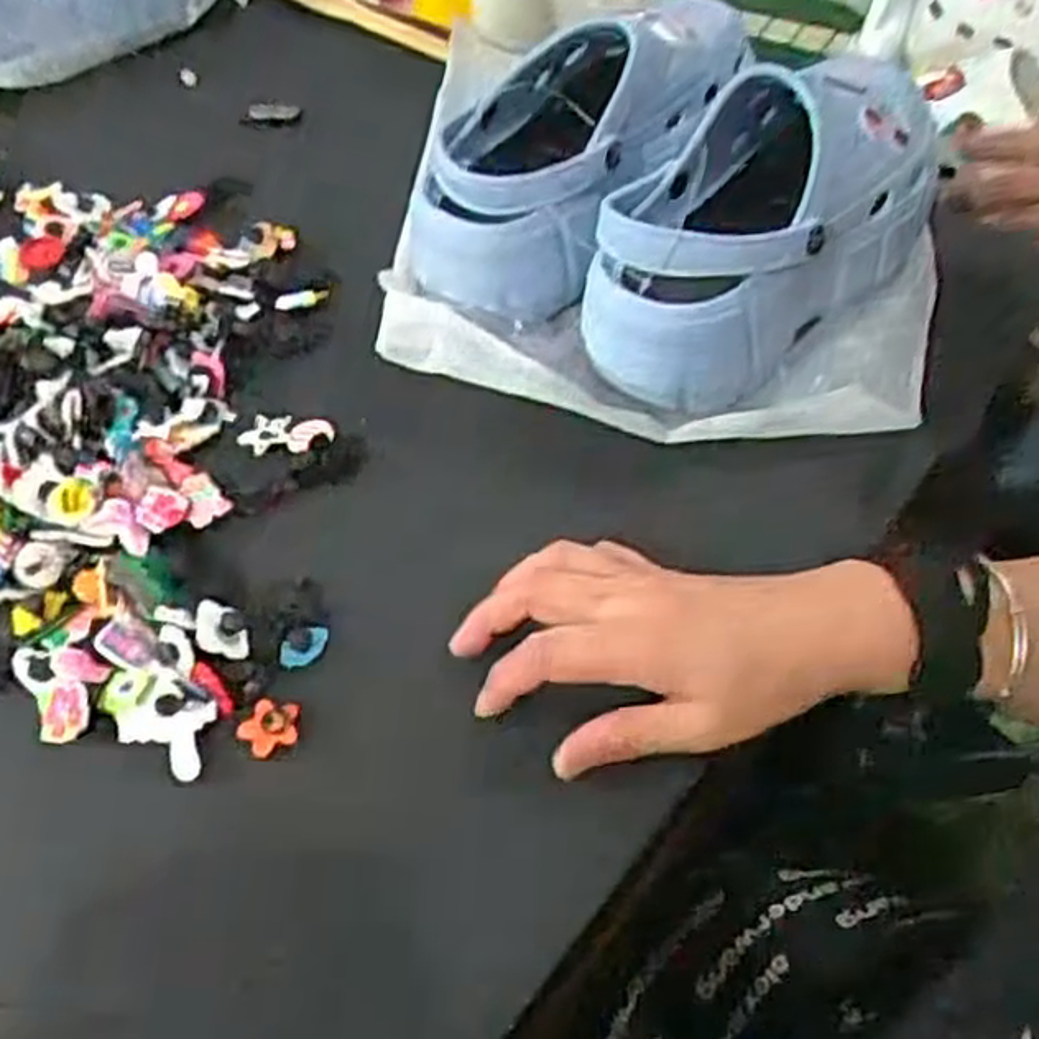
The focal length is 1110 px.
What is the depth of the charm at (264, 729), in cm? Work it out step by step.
Opposite edges: (236, 729), (299, 728)
True size ≈ 2.7 cm
Size in pixels = sqrt((299 - 236)^2 + (729 - 728)^2) = 63 px
Depth = focal length * true size / size in pixels = 1110 * 2.7 / 63 = 47.6 cm
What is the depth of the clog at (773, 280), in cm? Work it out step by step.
Opposite edges: (600, 376), (914, 81)
True size ≈ 22.8 cm
Size in pixels = sqrt((914 - 600)^2 + (376 - 81)^2) = 431 px
Depth = focal length * true size / size in pixels = 1110 * 22.8 / 431 = 58.7 cm
